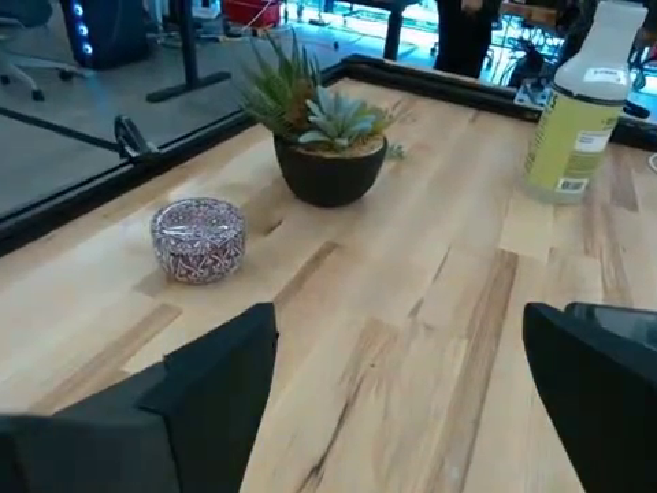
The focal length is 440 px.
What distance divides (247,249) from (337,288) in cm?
8.7

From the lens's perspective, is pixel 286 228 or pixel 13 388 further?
pixel 286 228

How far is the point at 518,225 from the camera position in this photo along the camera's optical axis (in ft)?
1.437

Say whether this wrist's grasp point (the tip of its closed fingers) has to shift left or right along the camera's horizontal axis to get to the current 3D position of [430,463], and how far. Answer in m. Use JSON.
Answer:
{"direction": "right", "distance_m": 0.038}

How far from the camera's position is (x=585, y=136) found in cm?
42.2

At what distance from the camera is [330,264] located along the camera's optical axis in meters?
0.363

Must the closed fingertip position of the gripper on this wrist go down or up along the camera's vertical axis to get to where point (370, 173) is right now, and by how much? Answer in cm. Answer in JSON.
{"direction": "up", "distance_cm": 8.7}

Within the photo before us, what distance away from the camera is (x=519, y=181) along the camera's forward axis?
52.3cm

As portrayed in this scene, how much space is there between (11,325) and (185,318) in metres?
0.113

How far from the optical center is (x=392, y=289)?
0.351 meters

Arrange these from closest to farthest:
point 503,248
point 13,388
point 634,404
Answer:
point 634,404 < point 13,388 < point 503,248

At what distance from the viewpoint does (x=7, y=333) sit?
30.5cm

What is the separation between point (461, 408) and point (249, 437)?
211 millimetres

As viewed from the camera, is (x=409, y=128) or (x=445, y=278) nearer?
(x=445, y=278)

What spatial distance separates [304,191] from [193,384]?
353 mm

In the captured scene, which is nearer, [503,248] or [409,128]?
[503,248]

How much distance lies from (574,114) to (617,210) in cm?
14.1

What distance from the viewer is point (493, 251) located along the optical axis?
0.397 meters

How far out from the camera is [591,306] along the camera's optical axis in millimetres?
334

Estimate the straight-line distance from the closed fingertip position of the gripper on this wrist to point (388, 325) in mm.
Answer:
215

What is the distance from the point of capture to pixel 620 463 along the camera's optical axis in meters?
0.069

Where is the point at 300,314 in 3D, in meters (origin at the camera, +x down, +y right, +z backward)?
(0.048, -0.019, -0.319)

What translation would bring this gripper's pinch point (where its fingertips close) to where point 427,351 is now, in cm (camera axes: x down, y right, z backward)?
(5.2, 5.0, -19.4)

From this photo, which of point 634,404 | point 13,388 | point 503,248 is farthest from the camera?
point 503,248

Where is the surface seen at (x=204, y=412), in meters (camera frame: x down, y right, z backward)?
(0.026, -0.019, -0.070)

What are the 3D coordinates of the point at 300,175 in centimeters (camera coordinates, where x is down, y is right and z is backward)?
(-6.3, -2.4, -39.9)

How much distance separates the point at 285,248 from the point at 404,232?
11.3 cm
